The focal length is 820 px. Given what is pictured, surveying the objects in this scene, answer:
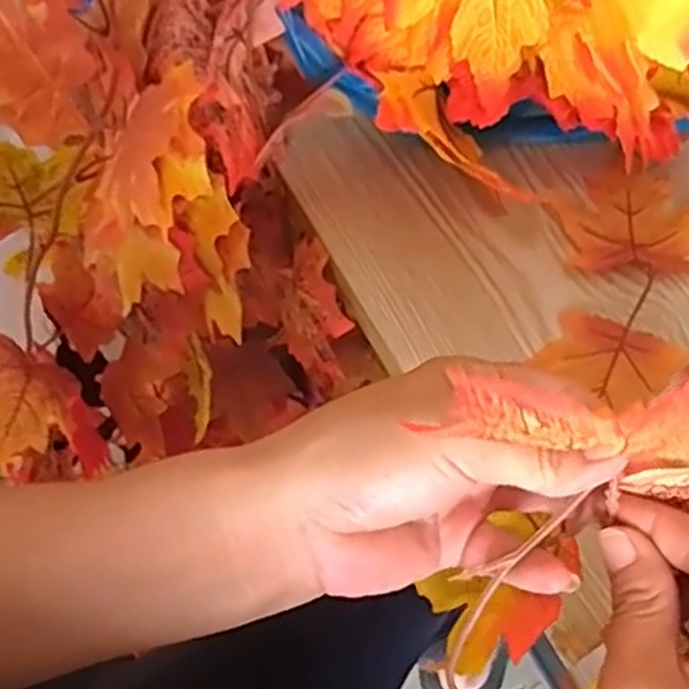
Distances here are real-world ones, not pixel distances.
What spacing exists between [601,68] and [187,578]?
0.297 m

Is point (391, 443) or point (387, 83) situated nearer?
point (391, 443)

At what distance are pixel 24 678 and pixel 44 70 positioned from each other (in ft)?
0.862

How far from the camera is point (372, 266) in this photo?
1.427 ft

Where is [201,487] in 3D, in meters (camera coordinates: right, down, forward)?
(-0.043, 0.044, 0.249)

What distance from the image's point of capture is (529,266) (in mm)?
433

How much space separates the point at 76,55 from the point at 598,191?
26.5cm

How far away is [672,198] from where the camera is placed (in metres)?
0.439

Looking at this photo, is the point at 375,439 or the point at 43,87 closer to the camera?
the point at 375,439

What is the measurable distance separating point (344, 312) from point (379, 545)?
198 millimetres

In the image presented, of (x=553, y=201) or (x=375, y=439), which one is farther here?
(x=553, y=201)

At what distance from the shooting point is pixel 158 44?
16.10 inches

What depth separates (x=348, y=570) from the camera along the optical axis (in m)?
0.252

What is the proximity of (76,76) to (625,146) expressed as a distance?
267 mm

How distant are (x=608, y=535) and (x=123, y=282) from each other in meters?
0.309

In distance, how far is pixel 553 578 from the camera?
24.6 centimetres

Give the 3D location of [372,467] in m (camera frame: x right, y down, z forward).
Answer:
(0.008, 0.036, 0.236)

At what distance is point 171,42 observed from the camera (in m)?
0.406

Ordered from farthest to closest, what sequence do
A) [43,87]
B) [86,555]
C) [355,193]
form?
[355,193]
[43,87]
[86,555]

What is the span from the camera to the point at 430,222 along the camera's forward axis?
17.55 inches

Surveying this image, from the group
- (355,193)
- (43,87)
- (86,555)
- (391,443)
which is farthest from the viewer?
(355,193)

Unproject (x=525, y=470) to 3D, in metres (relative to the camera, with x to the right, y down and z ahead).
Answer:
(0.054, 0.038, 0.238)

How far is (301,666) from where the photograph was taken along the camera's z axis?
48.7 cm
